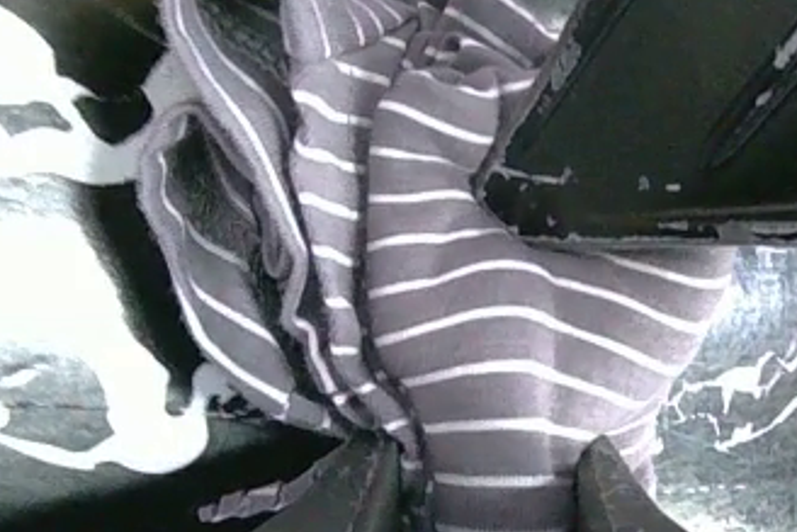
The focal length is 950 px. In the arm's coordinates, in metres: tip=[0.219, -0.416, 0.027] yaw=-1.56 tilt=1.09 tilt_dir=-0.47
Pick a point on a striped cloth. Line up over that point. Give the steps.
Striped cloth: pixel (360, 297)
Spot straight below the gripper: (429, 452)
Error right in the image: about -0.027 m
Error up in the image: about 0.023 m
Image right, in the arm's axes = (cos(yaw), sin(yaw)) = (cos(-1.56), sin(-1.56)) = (0.011, -1.000)
Image up, in the arm's axes = (-sin(yaw), cos(yaw)) = (1.000, 0.011)
Move = error right * image right + error up * image up = -0.027 * (0.011, -1.000) + 0.023 * (1.000, 0.011) = (0.023, 0.027) m
New position = tip + move = (0.219, -0.416) + (0.023, 0.027) = (0.242, -0.389) m
Distance to move = sqrt(0.023^2 + 0.027^2) = 0.035 m
Already lined up (within 0.02 m)? 0.035 >= 0.02, so no
